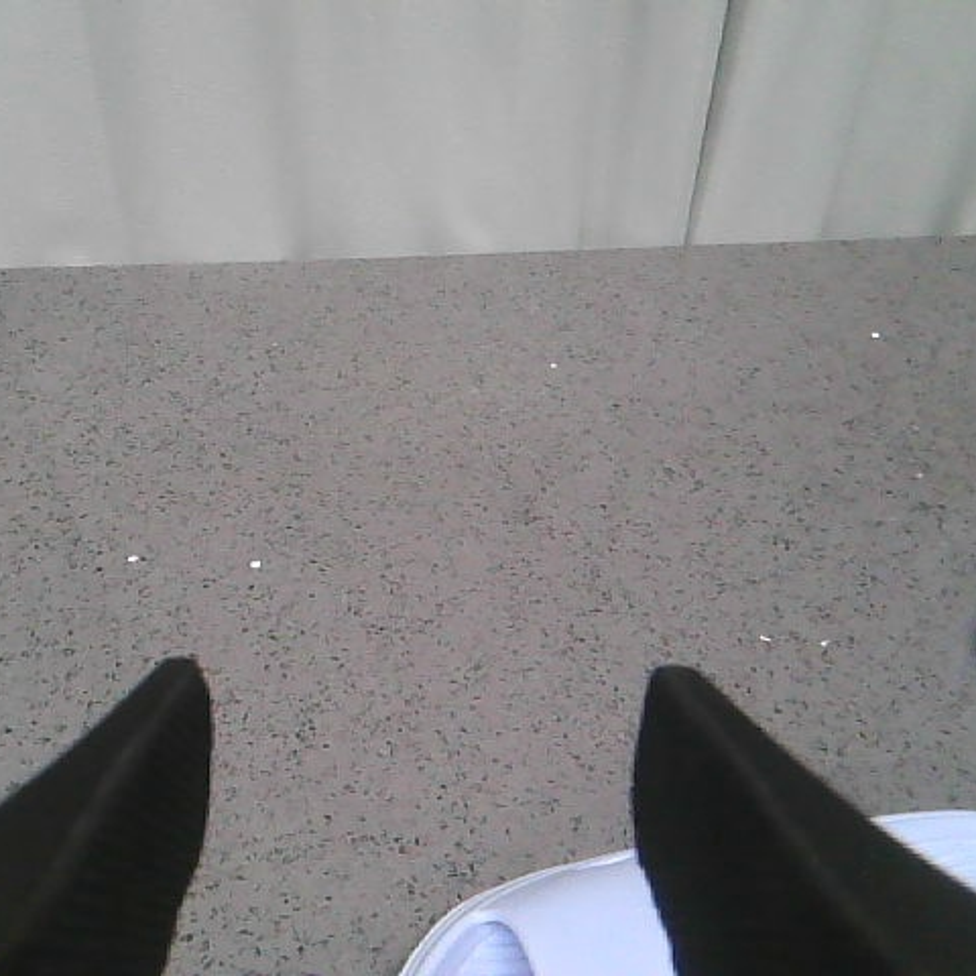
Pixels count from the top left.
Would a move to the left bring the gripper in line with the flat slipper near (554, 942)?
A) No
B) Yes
A
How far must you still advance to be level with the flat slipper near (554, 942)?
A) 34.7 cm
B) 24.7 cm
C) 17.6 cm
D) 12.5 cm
D
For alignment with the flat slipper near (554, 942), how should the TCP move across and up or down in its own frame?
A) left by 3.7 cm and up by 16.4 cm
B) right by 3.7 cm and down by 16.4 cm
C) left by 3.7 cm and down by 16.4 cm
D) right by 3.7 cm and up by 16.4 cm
B
